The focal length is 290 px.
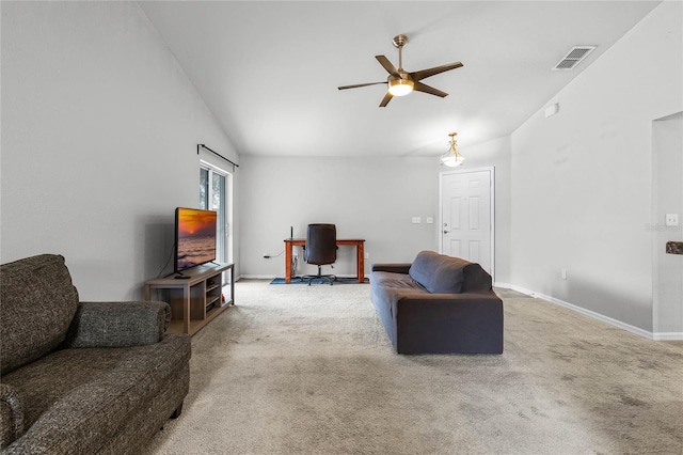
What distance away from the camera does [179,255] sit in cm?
269

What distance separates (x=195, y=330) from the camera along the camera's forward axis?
2.68 meters

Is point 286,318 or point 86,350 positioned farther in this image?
point 286,318

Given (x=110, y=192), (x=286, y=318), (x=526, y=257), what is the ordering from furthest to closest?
(x=526, y=257) → (x=286, y=318) → (x=110, y=192)

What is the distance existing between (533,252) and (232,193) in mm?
5027

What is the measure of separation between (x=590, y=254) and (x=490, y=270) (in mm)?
1874

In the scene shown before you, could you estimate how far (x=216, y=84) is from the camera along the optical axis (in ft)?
11.5

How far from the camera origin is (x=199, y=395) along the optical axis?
1.71m

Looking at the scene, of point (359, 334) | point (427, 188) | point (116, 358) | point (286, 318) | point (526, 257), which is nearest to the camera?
point (116, 358)

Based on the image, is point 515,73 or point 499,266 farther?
point 499,266

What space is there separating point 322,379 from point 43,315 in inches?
58.0

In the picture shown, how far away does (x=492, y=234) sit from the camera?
5.04 meters

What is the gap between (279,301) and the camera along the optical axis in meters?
3.91

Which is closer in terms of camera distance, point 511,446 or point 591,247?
point 511,446

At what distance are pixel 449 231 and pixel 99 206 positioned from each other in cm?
520

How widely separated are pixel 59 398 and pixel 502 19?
12.6ft

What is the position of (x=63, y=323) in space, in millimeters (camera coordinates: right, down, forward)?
(-1275, 438, 1313)

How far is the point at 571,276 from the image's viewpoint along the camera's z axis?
11.6 ft

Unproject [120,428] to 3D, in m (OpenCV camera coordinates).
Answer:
(-0.78, 0.71, 1.01)

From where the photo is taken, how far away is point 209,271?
9.79 ft

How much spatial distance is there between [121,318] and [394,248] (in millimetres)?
4878

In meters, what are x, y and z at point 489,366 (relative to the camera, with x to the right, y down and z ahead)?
(1.07, 1.00, 2.07)

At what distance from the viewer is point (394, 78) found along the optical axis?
2.55 metres
